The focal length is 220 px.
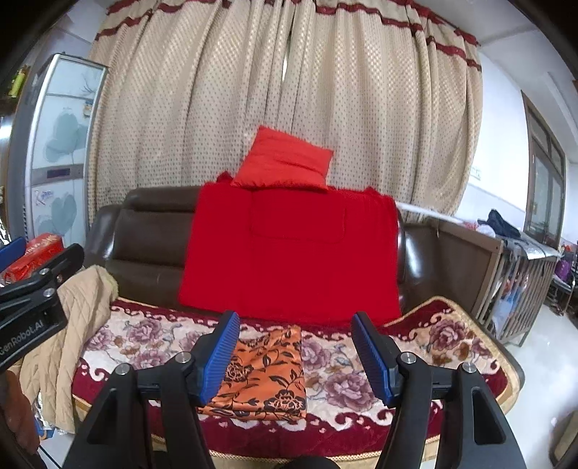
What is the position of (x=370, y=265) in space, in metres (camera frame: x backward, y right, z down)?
(-0.803, 0.300, 0.051)

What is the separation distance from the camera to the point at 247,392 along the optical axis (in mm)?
364

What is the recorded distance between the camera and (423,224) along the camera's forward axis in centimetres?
103.0

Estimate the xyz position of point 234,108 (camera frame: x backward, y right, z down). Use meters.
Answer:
(-0.857, -0.266, -0.671)

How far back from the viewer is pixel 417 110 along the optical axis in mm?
887

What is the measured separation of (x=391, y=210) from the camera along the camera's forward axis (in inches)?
34.72

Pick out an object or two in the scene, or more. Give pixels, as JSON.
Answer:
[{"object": "floral blanket", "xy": [361, 372]}, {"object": "beige quilted jacket", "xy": [72, 325]}, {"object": "wooden crib", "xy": [506, 274]}]

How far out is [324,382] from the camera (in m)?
0.479

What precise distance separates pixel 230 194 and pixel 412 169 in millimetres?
923

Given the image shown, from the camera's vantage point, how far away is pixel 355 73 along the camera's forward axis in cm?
83.0

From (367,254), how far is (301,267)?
0.259 metres

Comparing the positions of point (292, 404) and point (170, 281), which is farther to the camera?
point (170, 281)

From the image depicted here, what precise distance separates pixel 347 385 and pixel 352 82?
4.135ft

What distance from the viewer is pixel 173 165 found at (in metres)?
0.909

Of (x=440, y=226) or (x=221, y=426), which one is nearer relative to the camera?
(x=221, y=426)

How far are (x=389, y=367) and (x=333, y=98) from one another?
1.143 m

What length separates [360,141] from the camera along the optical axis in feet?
3.223
